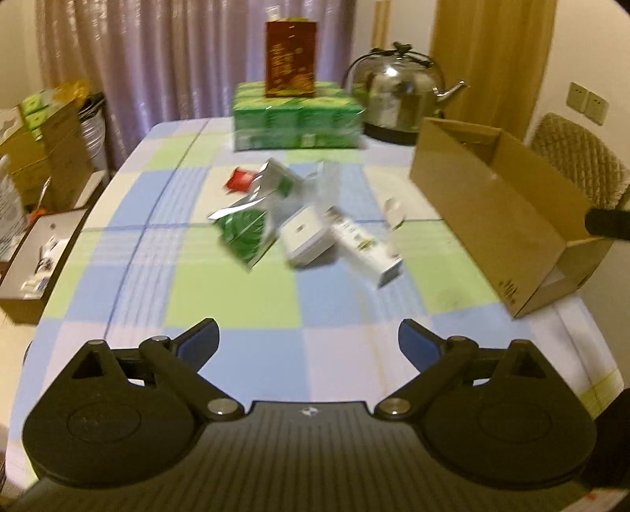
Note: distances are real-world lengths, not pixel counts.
Straight-line distance, pixel (187, 273) to pixel (455, 135)?
Answer:
0.504 m
distance from camera to pixel (353, 345)?
Answer:
0.280 m
what is distance of pixel (336, 382) to the camera
Answer:
0.250 m
